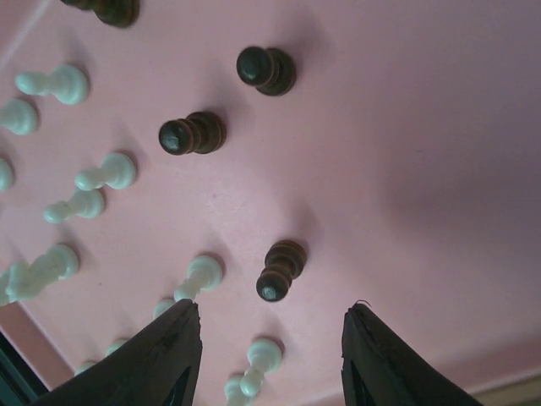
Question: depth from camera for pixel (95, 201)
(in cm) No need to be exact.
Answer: 15 centimetres

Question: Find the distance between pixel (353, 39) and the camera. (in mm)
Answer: 107 millimetres

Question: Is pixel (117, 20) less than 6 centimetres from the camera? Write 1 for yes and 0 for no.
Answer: 0

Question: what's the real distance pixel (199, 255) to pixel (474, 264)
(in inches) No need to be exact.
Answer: 4 inches

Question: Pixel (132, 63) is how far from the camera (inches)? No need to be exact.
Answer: 5 inches

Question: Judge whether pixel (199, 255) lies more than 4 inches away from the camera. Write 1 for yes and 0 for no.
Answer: 1

